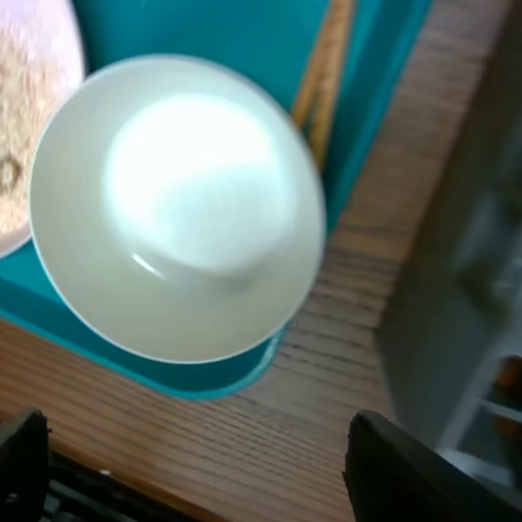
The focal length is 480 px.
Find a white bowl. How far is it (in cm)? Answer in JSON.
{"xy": [176, 198], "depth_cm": 21.3}
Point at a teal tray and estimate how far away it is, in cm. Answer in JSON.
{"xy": [250, 35], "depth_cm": 19.6}
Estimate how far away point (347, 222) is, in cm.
21.1
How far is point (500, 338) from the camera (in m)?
0.111
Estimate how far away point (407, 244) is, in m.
0.208
